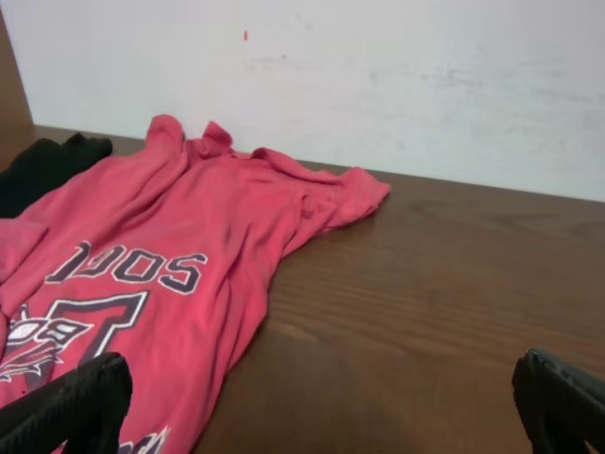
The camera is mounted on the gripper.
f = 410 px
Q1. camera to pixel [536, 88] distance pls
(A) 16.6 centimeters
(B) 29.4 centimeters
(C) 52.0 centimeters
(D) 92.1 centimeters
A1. (C)

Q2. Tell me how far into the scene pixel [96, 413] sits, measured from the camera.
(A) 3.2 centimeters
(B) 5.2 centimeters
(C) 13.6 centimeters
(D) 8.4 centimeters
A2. (D)

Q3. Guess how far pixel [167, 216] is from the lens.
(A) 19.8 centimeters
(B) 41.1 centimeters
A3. (B)

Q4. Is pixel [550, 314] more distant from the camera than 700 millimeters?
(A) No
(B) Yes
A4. (A)

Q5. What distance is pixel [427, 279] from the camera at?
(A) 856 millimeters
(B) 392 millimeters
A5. (B)

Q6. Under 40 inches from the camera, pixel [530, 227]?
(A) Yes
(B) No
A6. (A)

